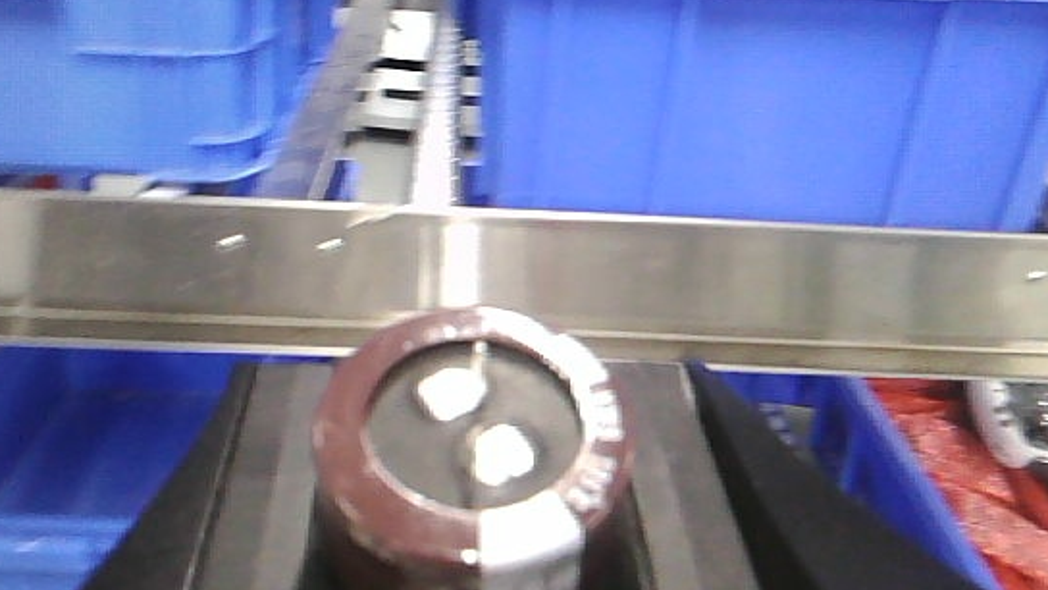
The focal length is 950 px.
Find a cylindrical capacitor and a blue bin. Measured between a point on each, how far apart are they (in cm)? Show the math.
Cylindrical capacitor: pixel (472, 446), depth ≈ 8.6 cm
Blue bin: pixel (794, 41), depth ≈ 51.0 cm
Difference across the image ≈ 19.8 cm
Depth difference = 51.0 - 8.6 = 42.4 cm
Distance = √(difference across the image² + depth difference²) = √(19.8² + 42.4²) = 46.8 cm
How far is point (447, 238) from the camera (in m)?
0.555
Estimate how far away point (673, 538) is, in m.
0.082
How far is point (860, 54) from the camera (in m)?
0.510
